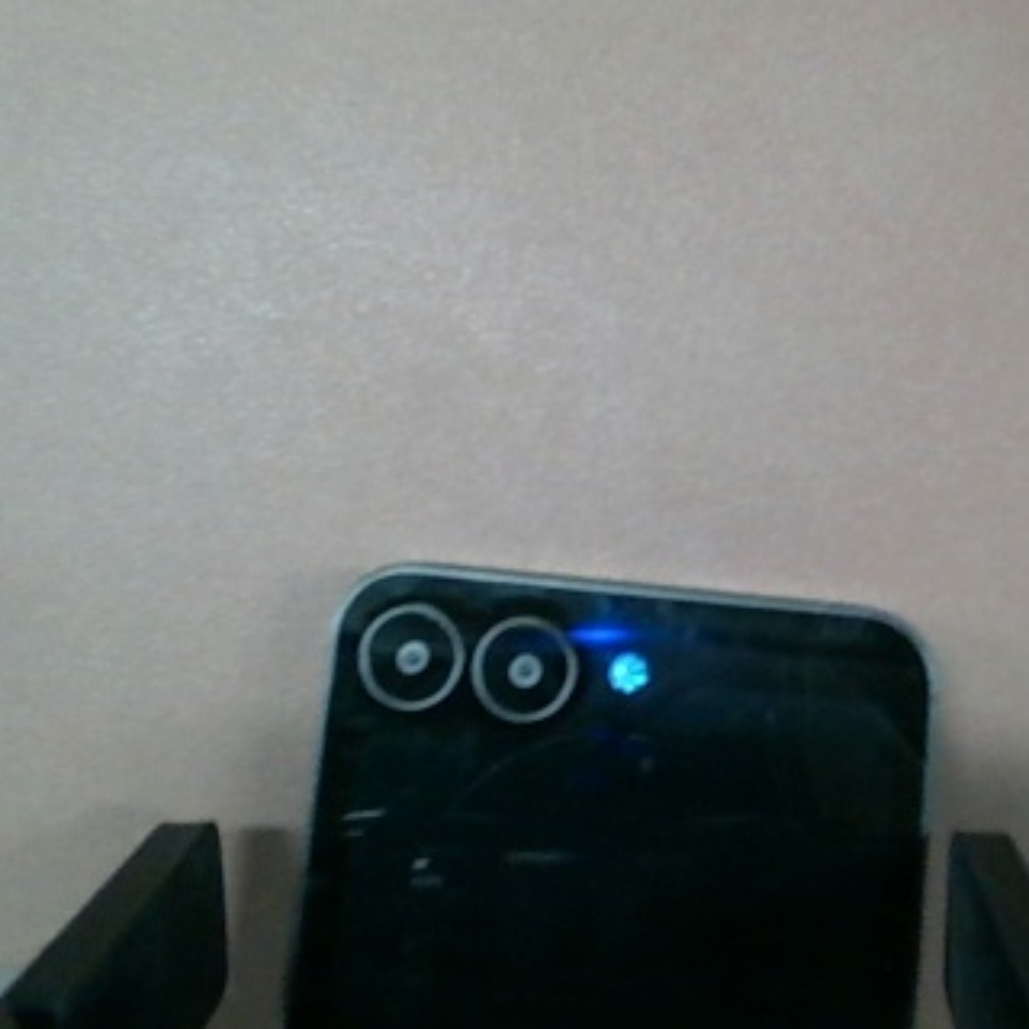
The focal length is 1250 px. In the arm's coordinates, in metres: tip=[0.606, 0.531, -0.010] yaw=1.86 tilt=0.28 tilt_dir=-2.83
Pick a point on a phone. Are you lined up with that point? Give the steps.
Phone: pixel (612, 905)
Going straight down, the gripper lands at: (598, 863)
Offset right in the picture ≈ 0.002 m
Offset up in the picture ≈ -0.003 m
Picture right, in the arm's axes = (cos(yaw), sin(yaw)) = (cos(1.86), sin(1.86)) = (-0.285, 0.958)
Picture up, in the arm's axes = (-sin(yaw), cos(yaw)) = (-0.958, -0.285)
Move = offset right × picture right + offset up × picture up = 0.002 × (-0.285, 0.958) + (-0.003) × (-0.958, -0.285) = (0.002, 0.003) m
Target = tip + move = (0.606, 0.531) + (0.002, 0.003) = (0.608, 0.534) m
Distance to move = √(0.002² + 0.003²) = 0.004 m
Lined up (within 0.02 m)? 0.004 < 0.02, so yes
